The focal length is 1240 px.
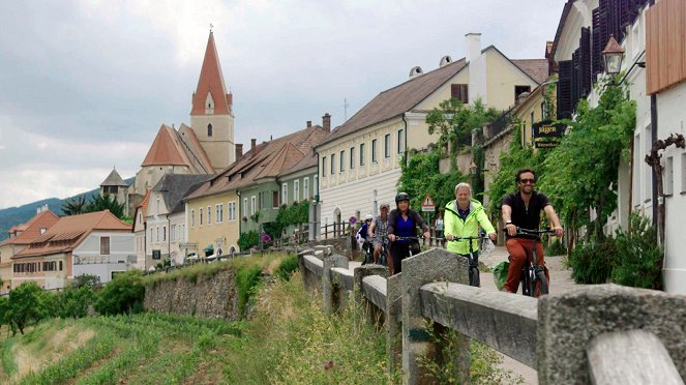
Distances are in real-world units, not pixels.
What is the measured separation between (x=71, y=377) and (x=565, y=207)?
13.6 m

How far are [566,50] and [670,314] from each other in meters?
37.1

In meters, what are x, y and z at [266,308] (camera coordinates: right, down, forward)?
(-1.33, 2.01, 21.53)

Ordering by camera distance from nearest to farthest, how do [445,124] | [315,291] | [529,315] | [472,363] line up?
[529,315], [472,363], [315,291], [445,124]

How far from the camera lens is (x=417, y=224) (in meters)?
16.3

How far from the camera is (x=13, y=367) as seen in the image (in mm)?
42812

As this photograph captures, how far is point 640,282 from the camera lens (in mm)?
20953

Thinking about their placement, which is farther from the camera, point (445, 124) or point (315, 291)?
point (445, 124)

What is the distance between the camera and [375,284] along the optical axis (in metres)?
9.70

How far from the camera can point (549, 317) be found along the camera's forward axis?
3180mm

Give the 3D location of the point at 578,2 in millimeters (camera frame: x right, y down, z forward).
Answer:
(6182, -4975, 32594)

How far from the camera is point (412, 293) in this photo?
273 inches

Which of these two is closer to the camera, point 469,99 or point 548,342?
point 548,342

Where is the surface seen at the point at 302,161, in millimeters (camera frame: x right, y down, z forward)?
(-2551, -1929, 78625)

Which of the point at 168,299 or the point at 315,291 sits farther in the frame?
the point at 168,299

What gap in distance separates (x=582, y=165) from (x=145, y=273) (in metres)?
43.8

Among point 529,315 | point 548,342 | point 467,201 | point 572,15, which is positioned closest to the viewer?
point 548,342

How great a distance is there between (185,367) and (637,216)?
371 inches

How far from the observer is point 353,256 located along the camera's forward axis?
1774 inches

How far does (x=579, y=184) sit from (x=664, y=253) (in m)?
5.48

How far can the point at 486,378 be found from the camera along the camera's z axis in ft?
23.2

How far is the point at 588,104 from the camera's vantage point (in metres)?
28.5

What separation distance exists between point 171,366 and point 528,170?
55.7 ft
